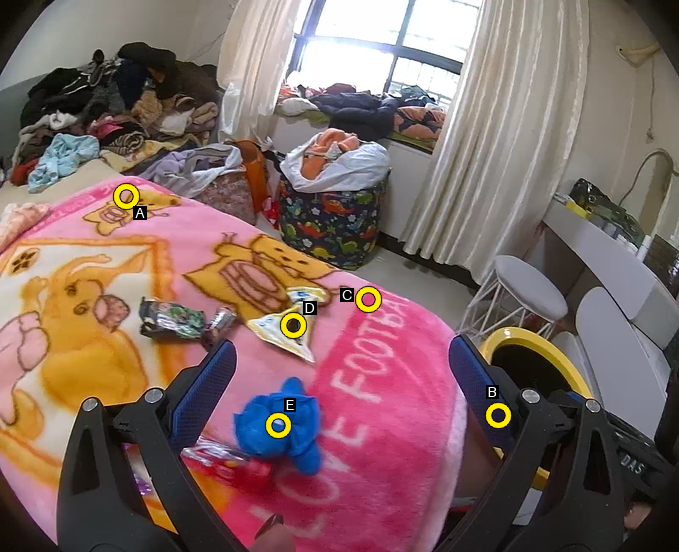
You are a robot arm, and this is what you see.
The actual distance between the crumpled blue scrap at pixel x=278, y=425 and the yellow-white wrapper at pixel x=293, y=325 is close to 11.3 cm.
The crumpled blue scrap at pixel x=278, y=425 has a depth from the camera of 17.3 cm.
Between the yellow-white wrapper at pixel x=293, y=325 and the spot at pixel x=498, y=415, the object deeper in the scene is the yellow-white wrapper at pixel x=293, y=325.
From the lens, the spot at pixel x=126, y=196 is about 44.1 cm away.
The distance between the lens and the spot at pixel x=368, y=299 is 36.2 cm.
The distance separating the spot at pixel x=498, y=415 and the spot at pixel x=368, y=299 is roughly 29.9 cm.
